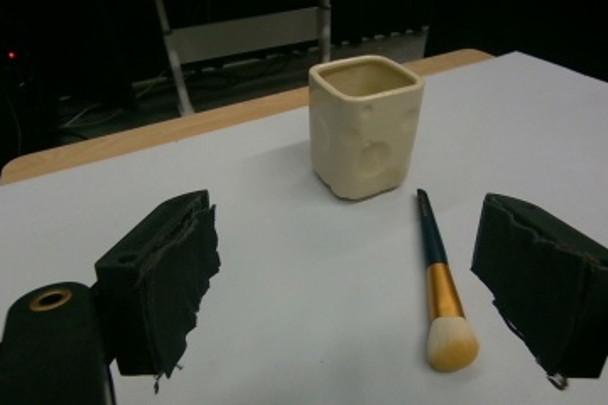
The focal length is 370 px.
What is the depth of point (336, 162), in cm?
32.3
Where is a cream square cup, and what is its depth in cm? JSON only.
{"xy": [358, 86], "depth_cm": 35.5}
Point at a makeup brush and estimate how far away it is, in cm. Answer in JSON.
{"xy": [453, 346], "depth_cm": 22.1}
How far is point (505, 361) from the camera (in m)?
0.230
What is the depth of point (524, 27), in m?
0.839
